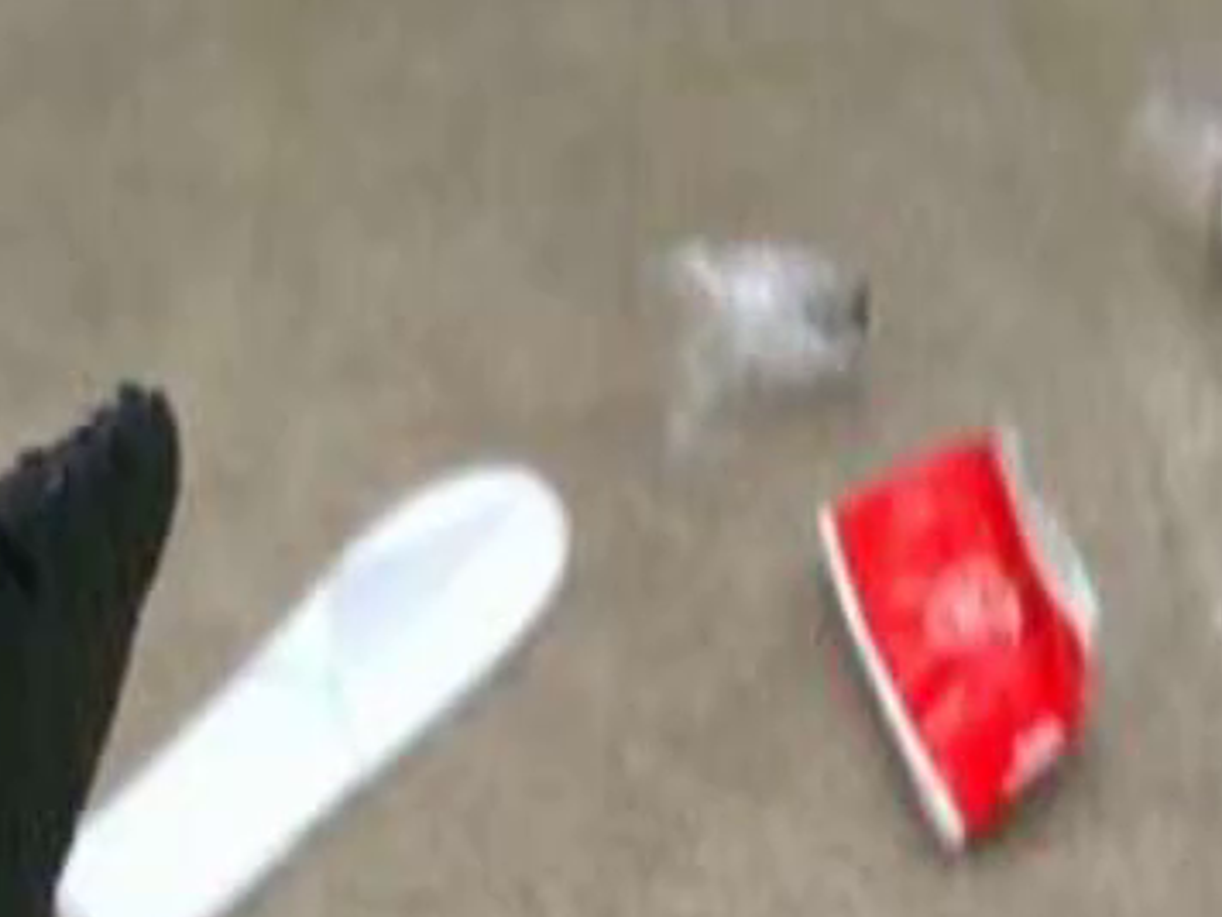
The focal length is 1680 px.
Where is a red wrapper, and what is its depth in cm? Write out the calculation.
Position in the image: (959, 623)
Opposite edges: (903, 457), (1042, 782)
Size in pixels = √((1042 − 903)² + (782 − 457)²) = 353 px
True size ≈ 15.2 cm
Depth = focal length × true size / size in pixels = 1680 × 15.2 / 353 = 72.3 cm
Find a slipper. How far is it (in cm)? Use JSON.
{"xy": [320, 709], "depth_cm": 75.9}
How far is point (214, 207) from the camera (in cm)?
108.6
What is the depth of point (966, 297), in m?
0.962
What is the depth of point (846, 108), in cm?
112.2
